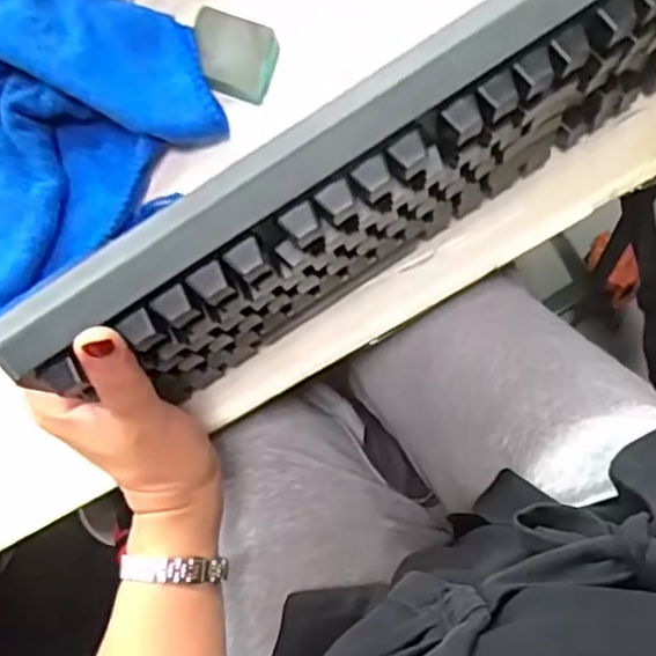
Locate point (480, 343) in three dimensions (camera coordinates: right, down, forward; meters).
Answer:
(0.104, 0.011, 0.458)

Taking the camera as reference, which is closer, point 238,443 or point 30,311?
point 30,311

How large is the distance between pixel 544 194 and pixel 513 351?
0.098 meters

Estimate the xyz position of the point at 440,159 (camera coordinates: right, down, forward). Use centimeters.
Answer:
(5.8, -7.6, 35.1)

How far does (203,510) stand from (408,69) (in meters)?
0.244

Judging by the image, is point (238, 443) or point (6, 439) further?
point (6, 439)

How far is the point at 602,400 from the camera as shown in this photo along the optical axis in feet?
1.409

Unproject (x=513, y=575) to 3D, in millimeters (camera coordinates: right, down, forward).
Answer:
(80, 107, 272)

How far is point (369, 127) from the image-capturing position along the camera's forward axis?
32.5 centimetres

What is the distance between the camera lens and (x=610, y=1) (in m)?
0.321

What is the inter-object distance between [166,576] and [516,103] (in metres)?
0.293

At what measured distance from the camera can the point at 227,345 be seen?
0.410 meters

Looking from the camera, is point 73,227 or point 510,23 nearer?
point 510,23

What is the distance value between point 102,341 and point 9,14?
0.246 meters

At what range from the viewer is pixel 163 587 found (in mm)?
370

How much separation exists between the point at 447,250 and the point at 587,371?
12.5 cm

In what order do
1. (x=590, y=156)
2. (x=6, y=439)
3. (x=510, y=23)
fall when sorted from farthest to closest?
(x=6, y=439)
(x=590, y=156)
(x=510, y=23)

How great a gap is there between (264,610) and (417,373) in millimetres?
193

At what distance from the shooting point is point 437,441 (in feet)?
1.553

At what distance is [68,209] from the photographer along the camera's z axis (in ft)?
1.588

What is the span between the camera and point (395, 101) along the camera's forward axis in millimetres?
327

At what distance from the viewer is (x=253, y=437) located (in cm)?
48.4

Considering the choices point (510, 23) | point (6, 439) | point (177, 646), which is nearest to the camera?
point (510, 23)
